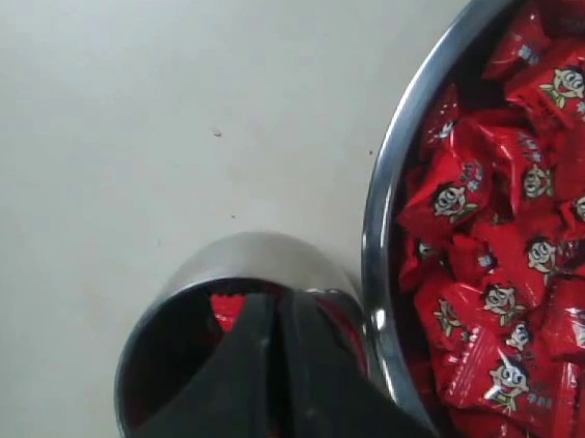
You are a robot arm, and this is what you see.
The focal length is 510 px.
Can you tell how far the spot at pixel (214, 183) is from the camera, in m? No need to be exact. 0.21 m.
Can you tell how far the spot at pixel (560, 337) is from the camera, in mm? 198 mm.
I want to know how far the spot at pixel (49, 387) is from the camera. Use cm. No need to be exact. 22 cm.
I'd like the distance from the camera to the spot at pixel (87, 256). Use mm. 218 mm.
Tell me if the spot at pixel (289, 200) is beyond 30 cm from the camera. No.
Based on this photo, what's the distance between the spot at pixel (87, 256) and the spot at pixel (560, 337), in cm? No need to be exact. 19 cm.
